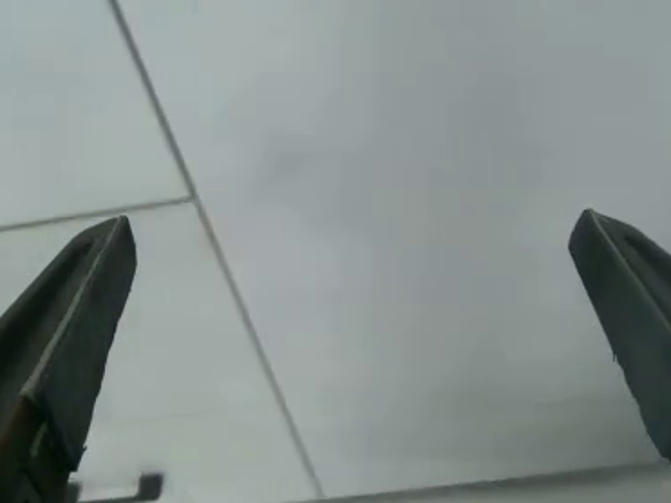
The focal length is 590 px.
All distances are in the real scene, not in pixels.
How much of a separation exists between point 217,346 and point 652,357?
0.28 m

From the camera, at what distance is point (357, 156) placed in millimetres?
246

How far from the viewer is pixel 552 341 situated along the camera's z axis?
37.9cm

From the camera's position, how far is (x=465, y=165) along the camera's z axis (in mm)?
255

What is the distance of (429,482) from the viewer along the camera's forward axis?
1.842ft

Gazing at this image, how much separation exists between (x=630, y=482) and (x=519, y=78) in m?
0.59

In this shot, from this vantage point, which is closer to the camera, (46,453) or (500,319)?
(46,453)

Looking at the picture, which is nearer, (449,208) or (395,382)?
(449,208)

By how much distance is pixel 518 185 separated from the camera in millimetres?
267

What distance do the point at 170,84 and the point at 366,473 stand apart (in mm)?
421

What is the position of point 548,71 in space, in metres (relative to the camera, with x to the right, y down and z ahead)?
(0.079, -0.067, 0.223)

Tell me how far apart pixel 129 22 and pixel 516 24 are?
130 millimetres

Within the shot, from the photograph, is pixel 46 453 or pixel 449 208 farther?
pixel 449 208

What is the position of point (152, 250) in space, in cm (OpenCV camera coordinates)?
(-8.7, 0.0, 27.9)

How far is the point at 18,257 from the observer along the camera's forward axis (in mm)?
274

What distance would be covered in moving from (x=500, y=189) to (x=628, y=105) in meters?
0.06

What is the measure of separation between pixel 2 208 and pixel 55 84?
0.07 metres

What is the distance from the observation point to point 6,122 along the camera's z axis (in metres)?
0.22

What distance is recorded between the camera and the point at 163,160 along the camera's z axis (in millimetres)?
237

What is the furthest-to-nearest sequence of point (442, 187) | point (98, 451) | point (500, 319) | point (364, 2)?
1. point (98, 451)
2. point (500, 319)
3. point (442, 187)
4. point (364, 2)

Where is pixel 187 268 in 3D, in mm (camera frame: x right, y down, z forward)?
(-73, 9, 290)

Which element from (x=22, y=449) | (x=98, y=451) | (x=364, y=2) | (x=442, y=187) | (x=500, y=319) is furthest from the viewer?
(x=98, y=451)

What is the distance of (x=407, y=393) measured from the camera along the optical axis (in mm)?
417
